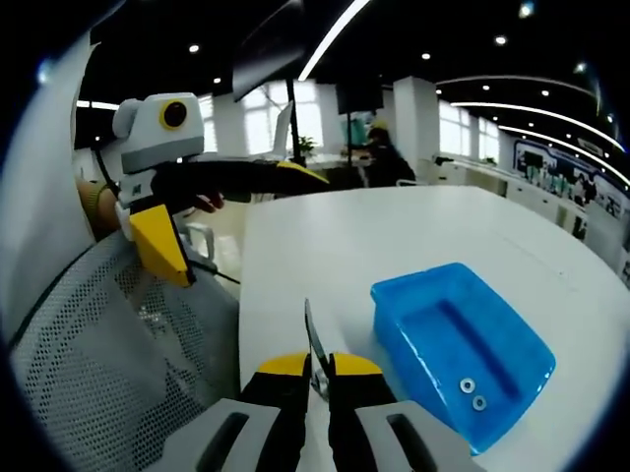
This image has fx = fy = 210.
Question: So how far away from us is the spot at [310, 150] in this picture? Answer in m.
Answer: 2.885 m

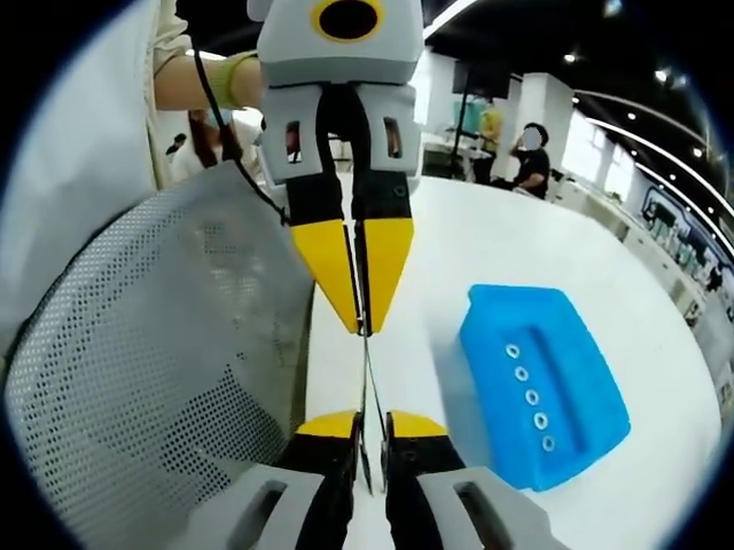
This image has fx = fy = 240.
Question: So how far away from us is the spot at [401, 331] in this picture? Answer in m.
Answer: 0.219 m

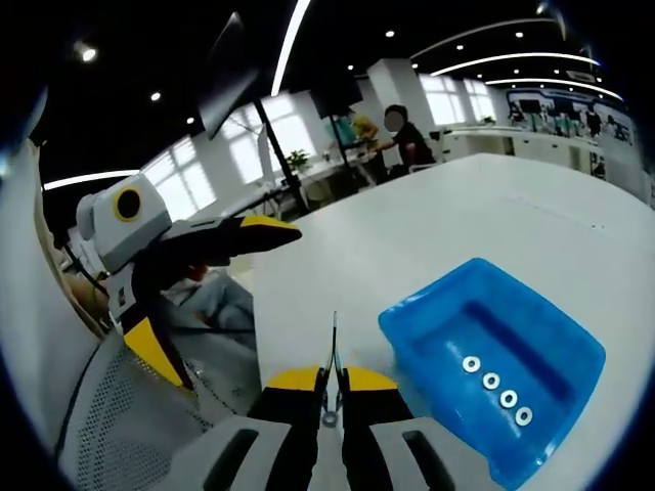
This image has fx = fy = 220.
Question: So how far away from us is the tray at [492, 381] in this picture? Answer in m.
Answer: 0.118 m

